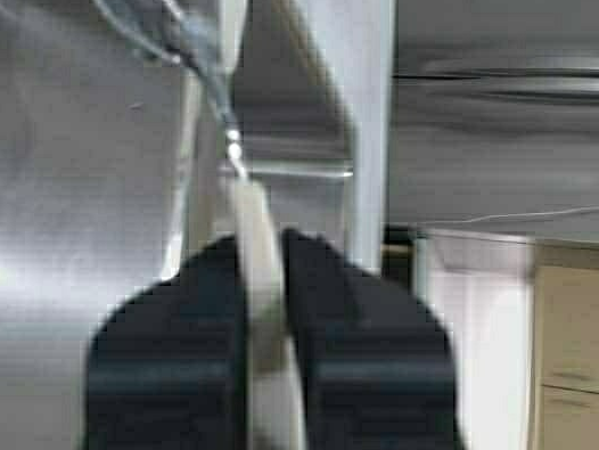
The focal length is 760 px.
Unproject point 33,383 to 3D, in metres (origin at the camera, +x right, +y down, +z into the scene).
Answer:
(-0.142, 0.085, 0.403)

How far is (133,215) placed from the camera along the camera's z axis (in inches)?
15.91

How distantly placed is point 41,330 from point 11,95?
139 millimetres

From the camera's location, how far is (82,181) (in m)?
0.416

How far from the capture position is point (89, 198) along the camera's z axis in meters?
0.412

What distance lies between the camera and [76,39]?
1.433 ft

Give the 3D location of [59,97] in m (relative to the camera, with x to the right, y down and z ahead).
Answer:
(-0.137, -0.073, 0.432)

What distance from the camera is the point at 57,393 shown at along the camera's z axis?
1.298ft

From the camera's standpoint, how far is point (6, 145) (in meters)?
0.430

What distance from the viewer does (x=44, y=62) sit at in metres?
0.438

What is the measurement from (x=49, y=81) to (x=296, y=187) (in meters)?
0.378

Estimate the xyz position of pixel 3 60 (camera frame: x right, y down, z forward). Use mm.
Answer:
(-171, -95, 437)

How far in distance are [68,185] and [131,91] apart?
0.205ft

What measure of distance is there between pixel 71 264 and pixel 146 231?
0.148ft

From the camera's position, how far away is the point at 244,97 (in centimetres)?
66.4

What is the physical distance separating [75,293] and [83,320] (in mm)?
16

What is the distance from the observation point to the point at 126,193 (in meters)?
0.408

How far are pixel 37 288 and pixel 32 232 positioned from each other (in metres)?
0.031
